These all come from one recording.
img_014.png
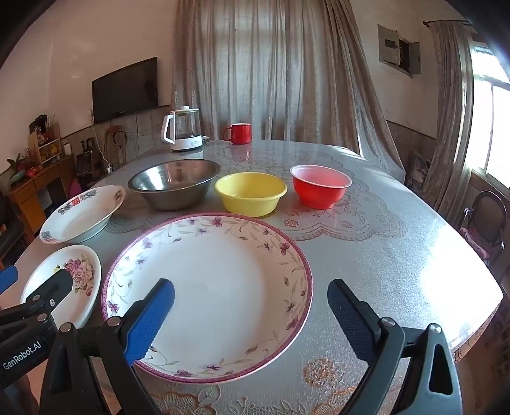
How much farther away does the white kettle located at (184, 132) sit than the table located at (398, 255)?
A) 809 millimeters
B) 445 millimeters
B)
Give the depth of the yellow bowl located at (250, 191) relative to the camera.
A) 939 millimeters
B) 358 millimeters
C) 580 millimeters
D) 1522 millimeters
B)
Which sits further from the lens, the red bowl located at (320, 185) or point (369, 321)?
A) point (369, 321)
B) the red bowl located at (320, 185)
B)
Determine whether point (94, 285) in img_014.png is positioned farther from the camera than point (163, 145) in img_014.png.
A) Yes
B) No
B)
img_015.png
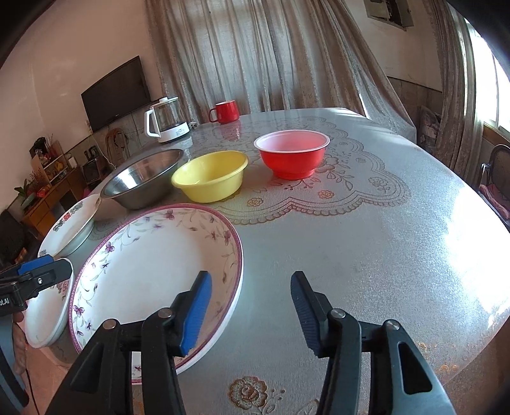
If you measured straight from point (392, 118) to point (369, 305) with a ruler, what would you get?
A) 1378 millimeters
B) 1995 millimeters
B)
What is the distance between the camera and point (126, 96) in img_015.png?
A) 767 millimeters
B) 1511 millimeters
B)
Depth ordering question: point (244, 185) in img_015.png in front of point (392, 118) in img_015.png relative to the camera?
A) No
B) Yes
B)
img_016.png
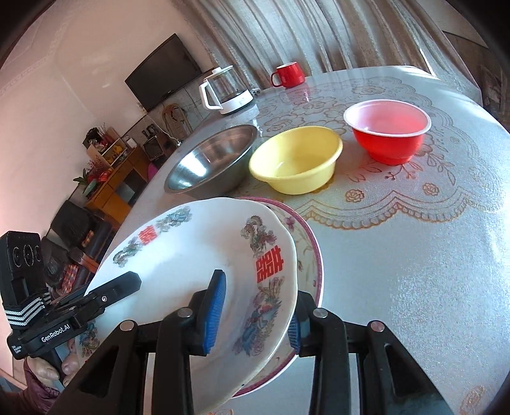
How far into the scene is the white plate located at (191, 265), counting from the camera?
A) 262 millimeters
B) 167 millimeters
B)
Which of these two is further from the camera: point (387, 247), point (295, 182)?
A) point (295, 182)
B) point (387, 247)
A)
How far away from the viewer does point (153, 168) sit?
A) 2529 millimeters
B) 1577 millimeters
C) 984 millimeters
A)
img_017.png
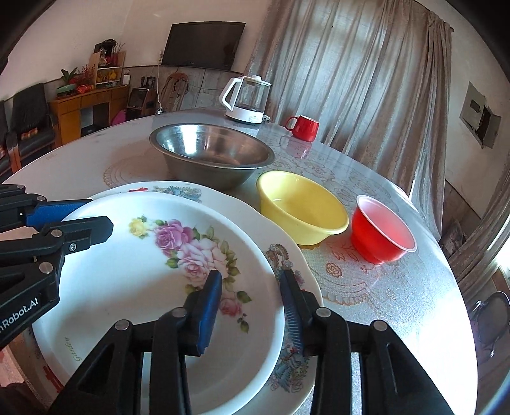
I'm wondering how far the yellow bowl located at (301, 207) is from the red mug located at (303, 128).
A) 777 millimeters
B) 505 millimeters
B)
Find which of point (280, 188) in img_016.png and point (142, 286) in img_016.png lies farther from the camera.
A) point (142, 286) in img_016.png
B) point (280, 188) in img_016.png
B)
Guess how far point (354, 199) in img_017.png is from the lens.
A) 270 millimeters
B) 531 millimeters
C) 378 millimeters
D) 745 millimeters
C)
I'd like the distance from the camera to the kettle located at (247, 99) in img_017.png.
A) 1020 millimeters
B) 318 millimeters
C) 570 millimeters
C)
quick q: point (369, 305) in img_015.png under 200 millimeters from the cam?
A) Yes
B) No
A)
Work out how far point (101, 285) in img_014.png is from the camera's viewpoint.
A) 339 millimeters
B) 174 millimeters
B)
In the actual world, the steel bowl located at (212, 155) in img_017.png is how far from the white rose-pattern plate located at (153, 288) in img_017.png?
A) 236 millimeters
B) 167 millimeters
A)
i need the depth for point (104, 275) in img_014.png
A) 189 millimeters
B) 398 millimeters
A)
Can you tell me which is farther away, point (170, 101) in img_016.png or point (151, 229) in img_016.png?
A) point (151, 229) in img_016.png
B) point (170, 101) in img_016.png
B)
